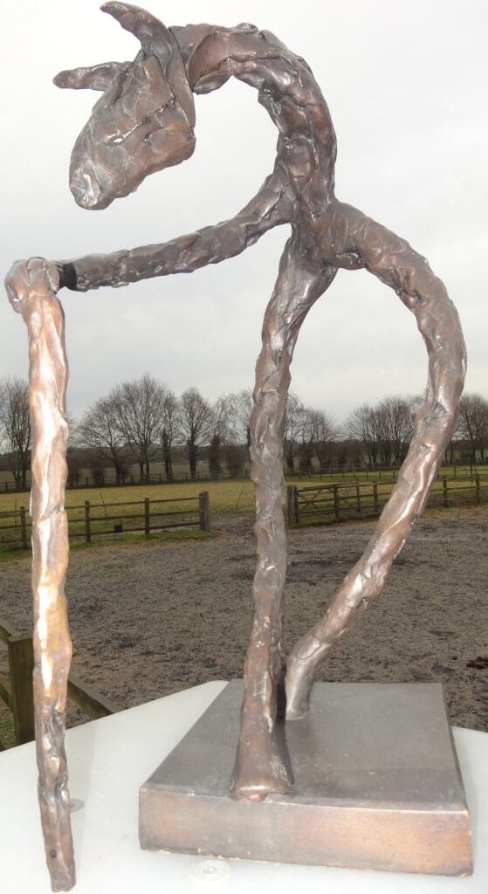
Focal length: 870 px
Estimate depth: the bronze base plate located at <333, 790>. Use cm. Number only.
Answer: 51.1
